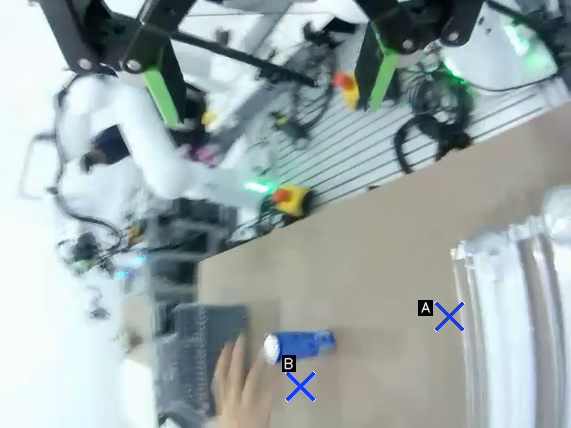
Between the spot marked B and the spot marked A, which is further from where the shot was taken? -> The spot marked B
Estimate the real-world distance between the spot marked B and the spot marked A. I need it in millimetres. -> 363 millimeters
